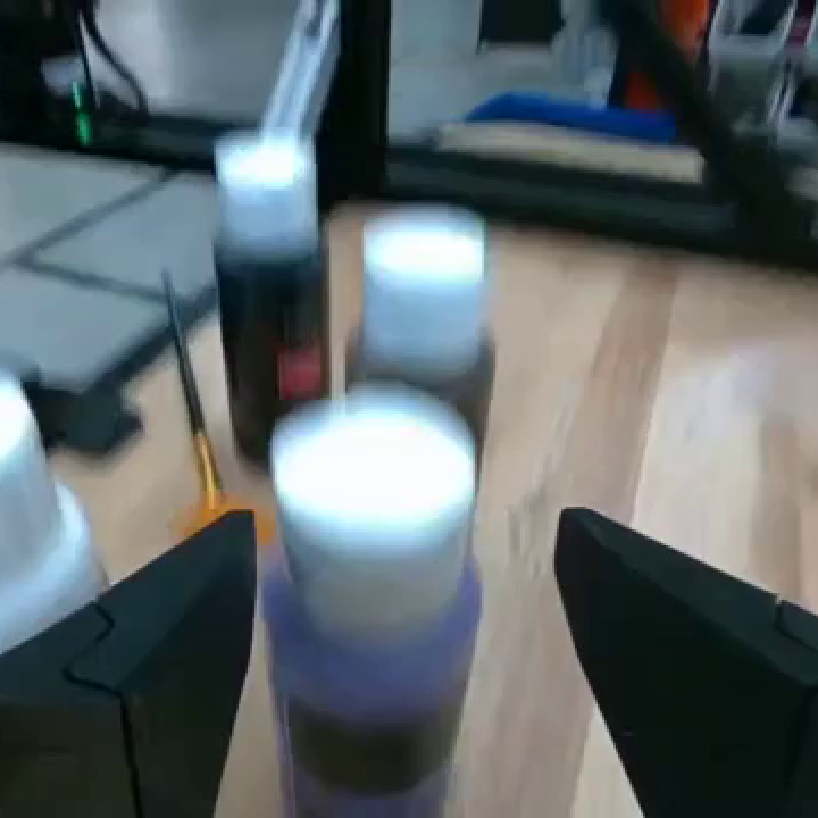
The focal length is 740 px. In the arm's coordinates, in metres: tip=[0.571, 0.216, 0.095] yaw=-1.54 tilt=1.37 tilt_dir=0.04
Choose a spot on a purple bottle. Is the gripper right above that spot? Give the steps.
Purple bottle: pixel (371, 614)
Where the gripper would land: (404, 536)
Error right in the image ≈ -0.005 m
Error up in the image ≈ -0.015 m
Image right, in the arm's axes = (cos(yaw), sin(yaw)) = (cos(-1.54), sin(-1.54)) = (0.031, -1.000)
Image up, in the arm's axes = (-sin(yaw), cos(yaw)) = (1.000, 0.031)
Move = error right × image right + error up × image up = -0.005 × (0.031, -1.000) + (-0.015) × (1.000, 0.031) = (-0.015, 0.005) m
Target = tip + move = (0.571, 0.216) + (-0.015, 0.005) = (0.556, 0.221) m
Distance to move = √((-0.015)² + 0.005²) = 0.016 m
Lined up (within 0.02 m)? 0.016 < 0.02, so yes
